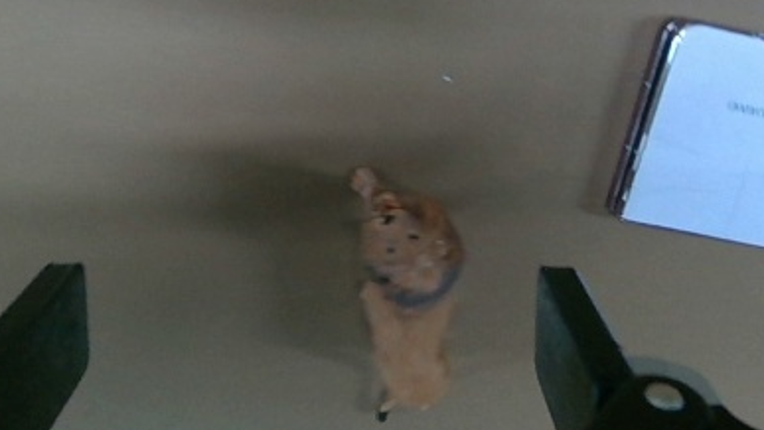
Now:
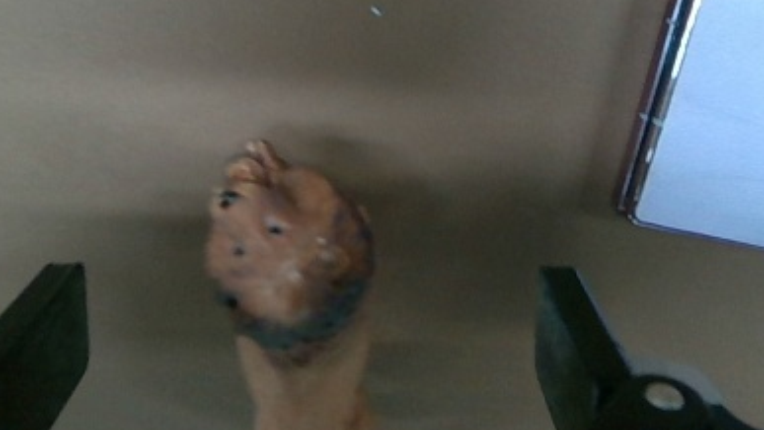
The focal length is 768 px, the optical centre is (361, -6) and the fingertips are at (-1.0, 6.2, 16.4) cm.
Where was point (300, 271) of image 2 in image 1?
[431, 261]
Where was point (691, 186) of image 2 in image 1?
[660, 195]
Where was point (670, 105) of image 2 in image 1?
[646, 141]
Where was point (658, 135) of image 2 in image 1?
[638, 161]
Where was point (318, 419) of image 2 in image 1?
[424, 352]
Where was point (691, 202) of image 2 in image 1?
[660, 206]
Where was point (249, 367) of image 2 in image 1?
[377, 316]
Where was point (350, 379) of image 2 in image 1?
[441, 326]
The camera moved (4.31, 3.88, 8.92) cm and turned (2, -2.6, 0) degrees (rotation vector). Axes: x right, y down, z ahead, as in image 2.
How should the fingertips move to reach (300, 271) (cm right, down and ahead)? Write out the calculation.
Match in image 1: (431, 261)
Lens distortion: small
With the camera's turn undone = (431, 261) rotated by (-2, 2.6, 0) degrees = (467, 293)
Disparity in x = 467 - 300 = 167 px
Pixels from centre = 467 - 361 = 106 px
Depth = (focal length · move right - pixels from centre · move ahead) / disparity = (768 · 4.31 - 106 · 8.92) / 167 = (3310.08 - 945.52) / 167 = 2364.56 / 167 = 14.2 cm
Right of the camera = (x - centre x) · depth / focal length = (300 - 361) · 14.2 / 768 = -1.1 cm
Down from the camera = (y - centre y) · depth / focal length = (271 - (-6)) · 14.2 / 768 = 5.1 cm
From the fingertips = (right, down, depth) - fingertips = (-1.1, 5.1, 14.2) - (-1.0, 6.2, 16.4) = (-0.1, -1.1, -2.2) cm
Between the fingers? maybe
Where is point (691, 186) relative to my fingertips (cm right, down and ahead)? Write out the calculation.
Match in image 1: (660, 195)
Lens distortion: small
With the camera's turn undone = (660, 195) rotated by (-2, 2.6, 0) degrees = (704, 228)
Disparity in y = 228 - 186 = 42 px
Pixels from centre = 228 - (-6) = 234 px
Depth = (focal length · move down - pixels from centre · move ahead) / disparity = (768 · 3.88 - 234 · 8.92) / 42 = (2979.84 - 2087.28) / 42 = 892.56 / 42 = 21.3 cm
Right of the camera = (x - centre x) · depth / focal length = (691 - 361) · 21.3 / 768 = 9.2 cm
Down from the camera = (y - centre y) · depth / focal length = (186 - (-6)) · 21.3 / 768 = 5.3 cm
From the fingertips = (right, down, depth) - fingertips = (9.2, 5.3, 21.3) - (-1.0, 6.2, 16.4) = (10.2, -0.9, 4.9) cm
Between the fingers? no
